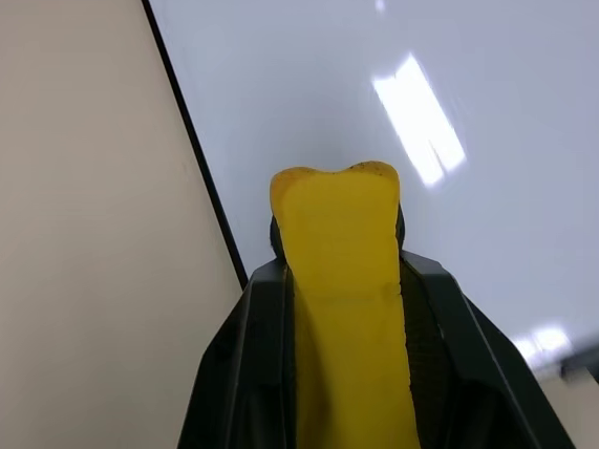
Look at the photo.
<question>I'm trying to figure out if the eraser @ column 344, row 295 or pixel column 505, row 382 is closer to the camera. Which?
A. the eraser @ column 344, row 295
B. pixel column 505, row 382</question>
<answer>B</answer>
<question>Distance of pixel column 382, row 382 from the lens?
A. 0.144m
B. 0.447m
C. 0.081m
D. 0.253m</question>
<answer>C</answer>
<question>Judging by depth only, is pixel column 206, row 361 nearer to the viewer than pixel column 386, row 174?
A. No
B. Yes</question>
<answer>B</answer>
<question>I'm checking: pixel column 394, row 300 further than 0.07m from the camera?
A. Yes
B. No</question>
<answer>A</answer>
